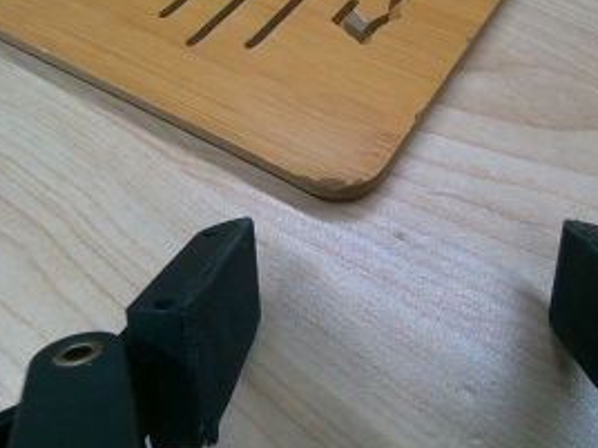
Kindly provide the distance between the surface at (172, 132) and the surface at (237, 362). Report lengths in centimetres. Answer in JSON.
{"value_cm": 7.6}

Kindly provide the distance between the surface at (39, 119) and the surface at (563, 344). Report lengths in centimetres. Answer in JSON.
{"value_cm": 14.6}

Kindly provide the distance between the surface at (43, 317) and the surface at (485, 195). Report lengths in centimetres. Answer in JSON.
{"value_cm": 10.5}

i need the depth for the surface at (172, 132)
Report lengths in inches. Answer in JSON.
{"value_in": 5.4}

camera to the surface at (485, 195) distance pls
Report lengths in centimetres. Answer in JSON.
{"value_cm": 11.6}

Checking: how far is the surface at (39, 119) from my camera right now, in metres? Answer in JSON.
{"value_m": 0.144}

